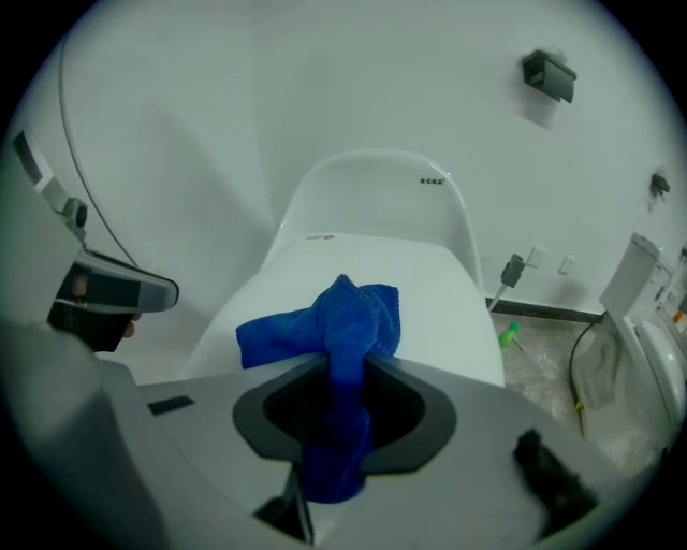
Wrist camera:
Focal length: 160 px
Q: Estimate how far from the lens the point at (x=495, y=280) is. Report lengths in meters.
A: ~0.61 m
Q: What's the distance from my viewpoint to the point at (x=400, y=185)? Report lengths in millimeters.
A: ~307 mm
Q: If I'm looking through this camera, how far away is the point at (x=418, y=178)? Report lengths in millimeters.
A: ~293 mm
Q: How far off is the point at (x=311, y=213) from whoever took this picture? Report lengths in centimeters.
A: ~35 cm
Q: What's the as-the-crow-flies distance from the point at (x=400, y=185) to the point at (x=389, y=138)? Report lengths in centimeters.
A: ~31 cm
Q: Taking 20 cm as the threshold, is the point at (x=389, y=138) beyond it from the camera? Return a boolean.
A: true
